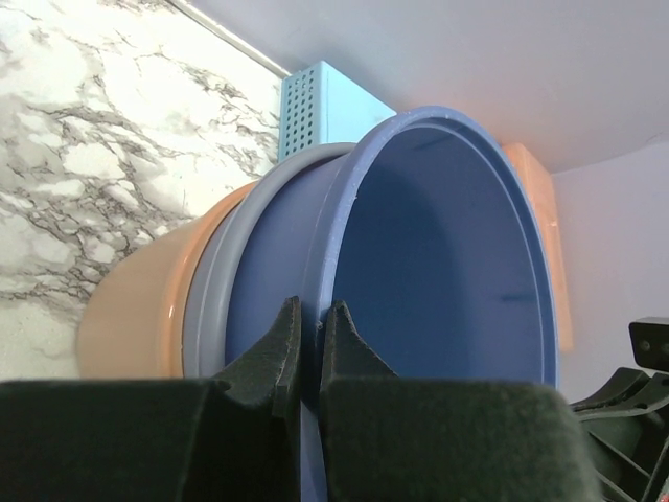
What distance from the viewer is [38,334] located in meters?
0.370

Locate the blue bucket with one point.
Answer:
[450,261]

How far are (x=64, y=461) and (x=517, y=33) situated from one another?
71.2 cm

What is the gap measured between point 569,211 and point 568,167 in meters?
0.102

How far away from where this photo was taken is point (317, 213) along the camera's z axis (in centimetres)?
16.1

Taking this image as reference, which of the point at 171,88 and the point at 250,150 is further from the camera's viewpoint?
the point at 250,150

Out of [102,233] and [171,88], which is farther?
[171,88]

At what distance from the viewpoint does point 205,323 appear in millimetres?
163

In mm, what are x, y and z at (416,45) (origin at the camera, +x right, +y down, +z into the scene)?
(119, -318, 615)

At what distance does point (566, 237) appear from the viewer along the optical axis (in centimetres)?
90.9

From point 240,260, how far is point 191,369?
0.049m

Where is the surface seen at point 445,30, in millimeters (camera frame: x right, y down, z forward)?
(156, -325, 586)

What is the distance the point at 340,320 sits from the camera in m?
0.119

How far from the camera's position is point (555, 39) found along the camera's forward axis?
59.6 cm

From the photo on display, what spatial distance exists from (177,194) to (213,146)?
90mm

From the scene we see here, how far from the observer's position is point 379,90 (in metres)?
0.713

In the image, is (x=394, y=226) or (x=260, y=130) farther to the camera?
(x=260, y=130)

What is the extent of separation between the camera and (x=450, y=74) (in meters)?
0.671
